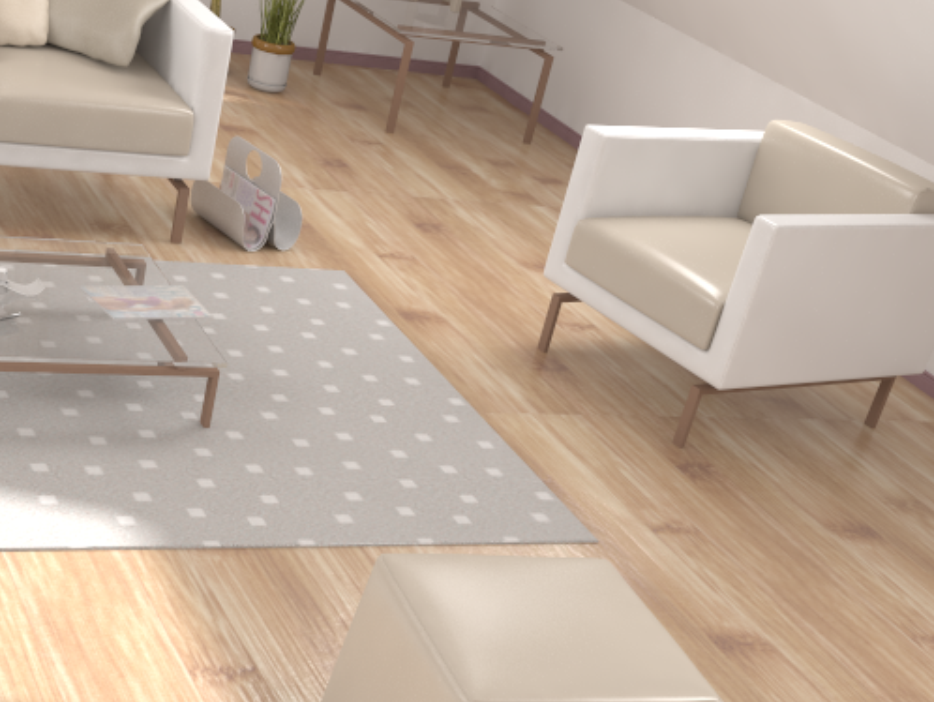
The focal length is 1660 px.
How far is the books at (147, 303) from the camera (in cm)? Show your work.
Endpoints: (91, 302), (199, 302)
True size ≈ 26.0 cm
Size in pixels = 199 - 91 = 108 px
Distance = focal length * true size / size in pixels = 1660 * 26.0 / 108 = 399.6 cm
